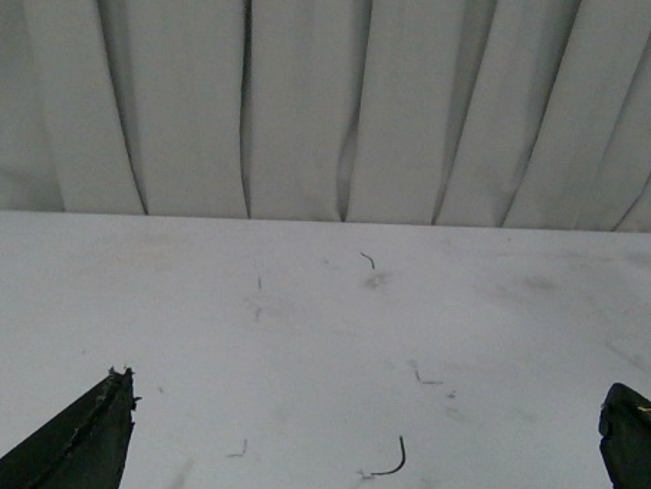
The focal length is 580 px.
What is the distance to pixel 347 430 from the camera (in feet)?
1.374

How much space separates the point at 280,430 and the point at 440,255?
1.011 feet

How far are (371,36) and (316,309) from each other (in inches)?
10.57

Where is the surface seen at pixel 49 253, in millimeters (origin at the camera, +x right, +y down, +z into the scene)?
(-295, 10, 603)

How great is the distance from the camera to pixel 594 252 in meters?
0.669

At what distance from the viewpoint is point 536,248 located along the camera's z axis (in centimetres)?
67.2

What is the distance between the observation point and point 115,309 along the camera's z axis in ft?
1.737

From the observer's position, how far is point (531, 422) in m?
0.436

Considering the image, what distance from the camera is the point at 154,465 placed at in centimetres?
38.0

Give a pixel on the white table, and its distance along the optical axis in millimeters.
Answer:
[280, 335], 509 millimeters

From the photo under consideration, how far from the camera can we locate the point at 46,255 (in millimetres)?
603

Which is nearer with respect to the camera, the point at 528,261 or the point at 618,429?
the point at 618,429

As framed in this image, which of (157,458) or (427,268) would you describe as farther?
(427,268)

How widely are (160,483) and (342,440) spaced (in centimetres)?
12.9

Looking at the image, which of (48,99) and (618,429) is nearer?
(618,429)

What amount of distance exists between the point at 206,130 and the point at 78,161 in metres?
0.151

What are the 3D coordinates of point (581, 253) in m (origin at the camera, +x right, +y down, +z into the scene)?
(0.293, 0.011, 0.664)

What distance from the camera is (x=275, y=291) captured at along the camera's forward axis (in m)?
0.568
